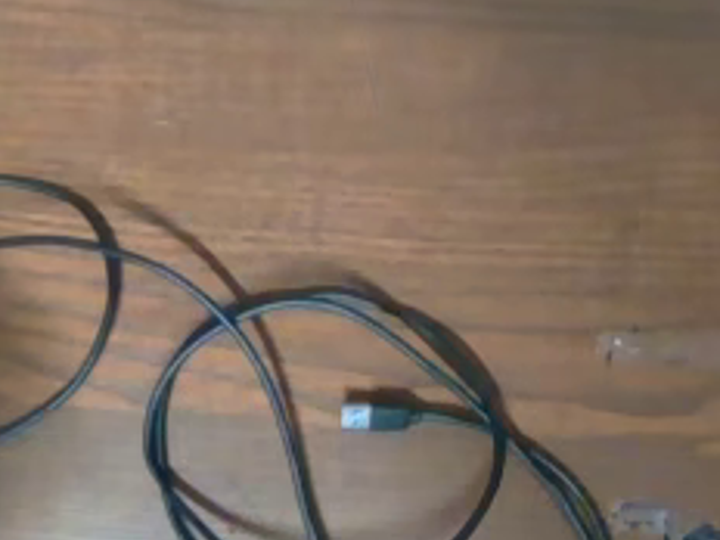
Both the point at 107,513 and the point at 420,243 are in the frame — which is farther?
the point at 420,243

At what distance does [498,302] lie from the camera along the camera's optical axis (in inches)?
19.11

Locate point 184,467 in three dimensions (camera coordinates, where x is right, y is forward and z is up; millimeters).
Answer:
(-81, 463, -92)

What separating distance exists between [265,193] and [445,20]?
12.1 centimetres

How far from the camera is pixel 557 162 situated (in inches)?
19.62

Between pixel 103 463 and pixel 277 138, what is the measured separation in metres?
0.177

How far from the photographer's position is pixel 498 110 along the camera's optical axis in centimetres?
50.0

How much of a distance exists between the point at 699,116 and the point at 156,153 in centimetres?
25.2

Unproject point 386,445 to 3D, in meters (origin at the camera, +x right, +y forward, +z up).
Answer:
(0.010, 0.471, -0.080)

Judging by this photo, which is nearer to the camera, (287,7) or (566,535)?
(566,535)

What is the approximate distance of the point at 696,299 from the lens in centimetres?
49.2

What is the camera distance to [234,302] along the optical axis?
1.566 feet

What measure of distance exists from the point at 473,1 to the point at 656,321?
17.2 cm

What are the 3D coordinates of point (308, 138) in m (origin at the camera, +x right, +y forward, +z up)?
(-0.026, 0.493, 0.064)

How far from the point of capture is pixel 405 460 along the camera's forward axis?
1.545ft

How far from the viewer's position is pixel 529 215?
1.618 ft

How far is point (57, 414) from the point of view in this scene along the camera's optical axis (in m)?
0.463

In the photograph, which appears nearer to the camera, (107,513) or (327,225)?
(107,513)

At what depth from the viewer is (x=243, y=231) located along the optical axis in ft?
1.585

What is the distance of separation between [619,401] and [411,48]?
18.9cm

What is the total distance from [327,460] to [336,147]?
0.148 m
